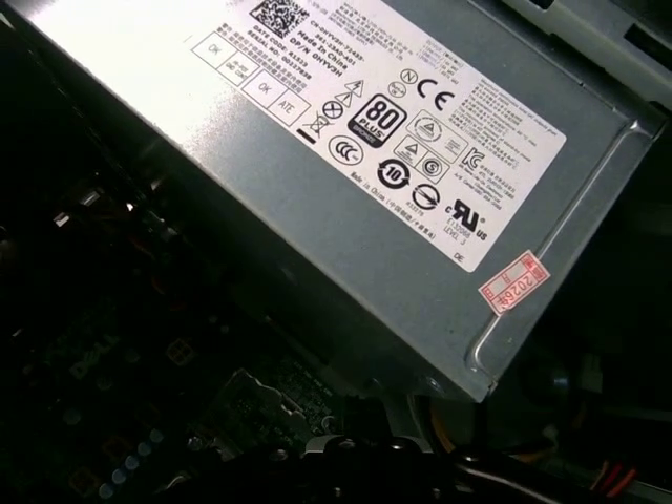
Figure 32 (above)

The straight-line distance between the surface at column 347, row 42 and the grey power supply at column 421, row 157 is 3cm.
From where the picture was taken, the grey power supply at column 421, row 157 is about 9cm away.
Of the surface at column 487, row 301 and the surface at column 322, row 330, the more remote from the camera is the surface at column 322, row 330.
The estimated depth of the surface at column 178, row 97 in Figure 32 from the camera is 9cm.
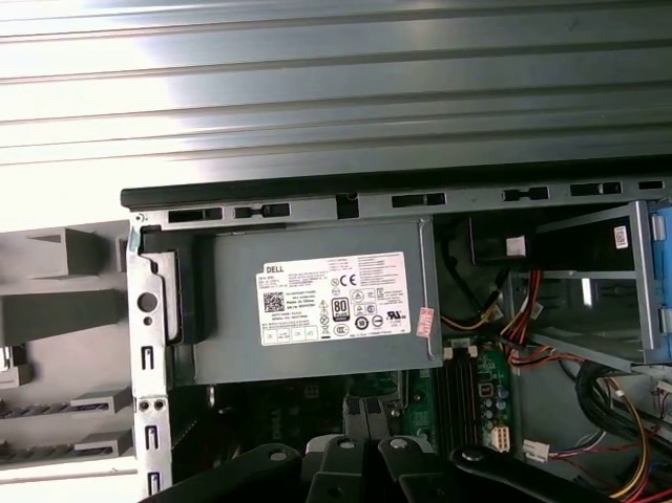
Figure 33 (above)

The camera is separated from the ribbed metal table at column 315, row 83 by 38cm.
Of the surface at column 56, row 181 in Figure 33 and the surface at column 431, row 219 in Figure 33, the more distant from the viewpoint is the surface at column 56, row 181 in Figure 33.
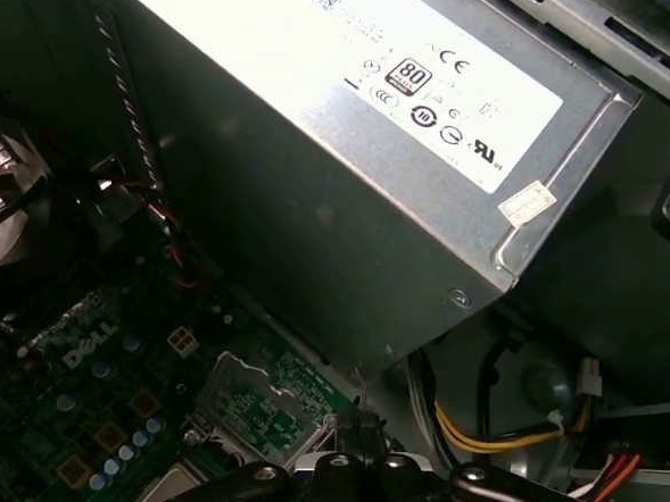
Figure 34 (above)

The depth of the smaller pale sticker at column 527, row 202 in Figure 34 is 11cm.
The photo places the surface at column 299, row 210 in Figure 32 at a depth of 8cm.
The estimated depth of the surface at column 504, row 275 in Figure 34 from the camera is 10cm.
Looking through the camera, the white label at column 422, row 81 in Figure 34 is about 12cm away.
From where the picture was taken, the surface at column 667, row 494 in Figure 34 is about 18cm away.
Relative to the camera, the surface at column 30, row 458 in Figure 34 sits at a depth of 19cm.
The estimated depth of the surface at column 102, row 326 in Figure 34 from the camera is 21cm.
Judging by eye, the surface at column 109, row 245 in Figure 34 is 21cm from the camera.
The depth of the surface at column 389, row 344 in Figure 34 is 16cm.
